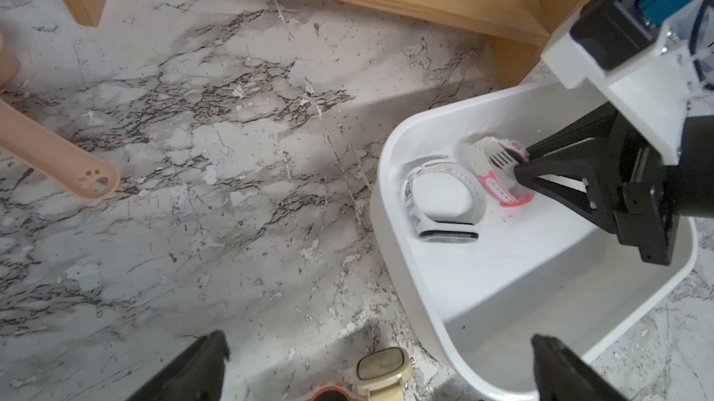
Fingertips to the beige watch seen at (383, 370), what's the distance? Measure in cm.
The distance from the fingertips to the beige watch seen at (383, 370) is 10.0 centimeters.
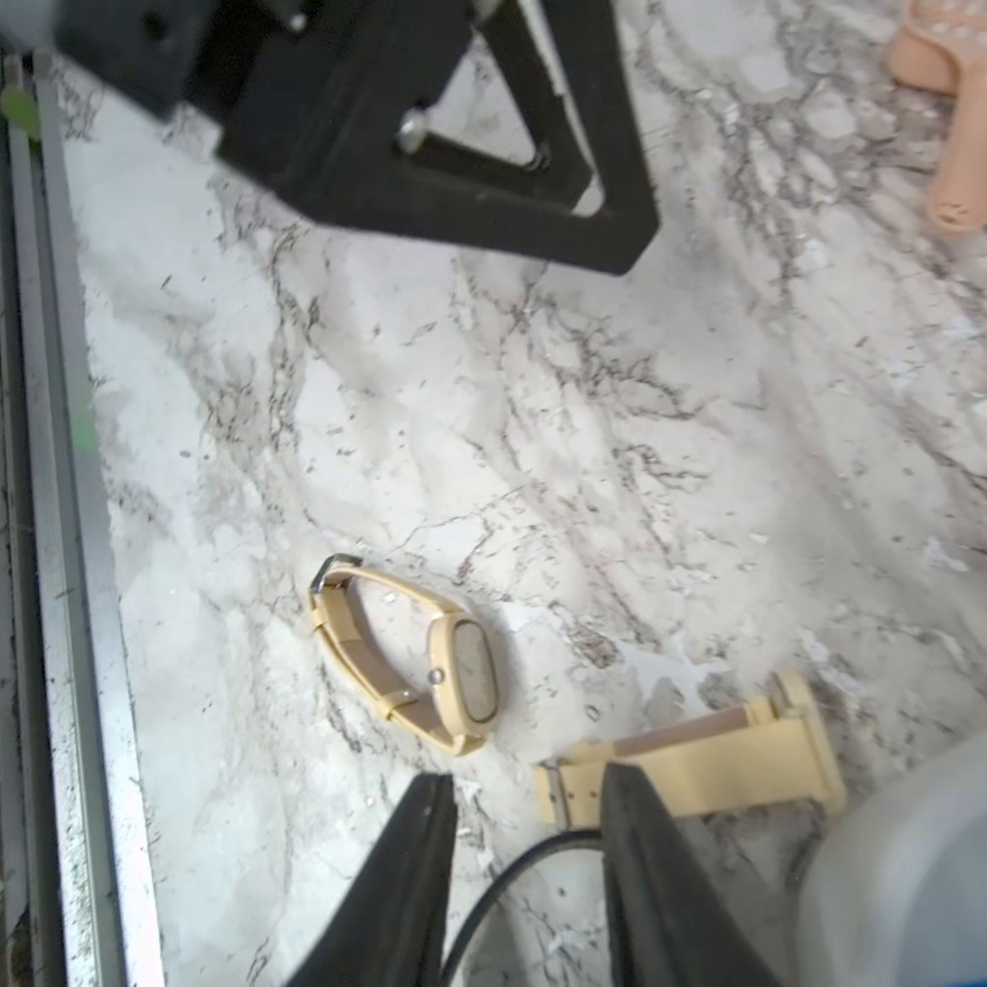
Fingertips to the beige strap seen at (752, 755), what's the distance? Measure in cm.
The distance from the fingertips to the beige strap seen at (752, 755) is 7.2 centimeters.
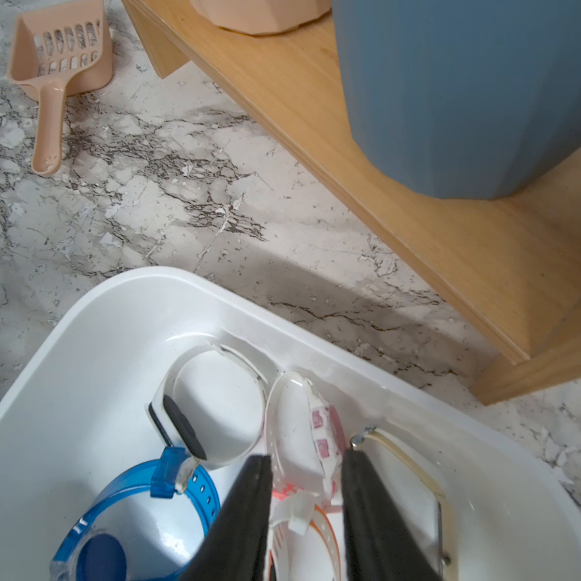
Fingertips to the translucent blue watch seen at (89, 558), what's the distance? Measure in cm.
The distance from the fingertips to the translucent blue watch seen at (89, 558) is 13.5 centimeters.
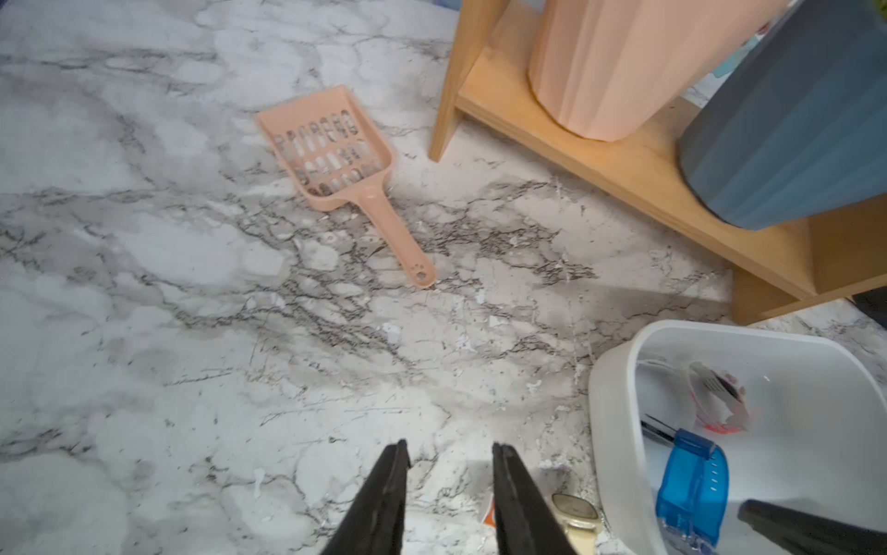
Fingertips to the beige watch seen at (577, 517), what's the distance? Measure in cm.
The distance from the fingertips to the beige watch seen at (577, 517) is 16.2 centimeters.
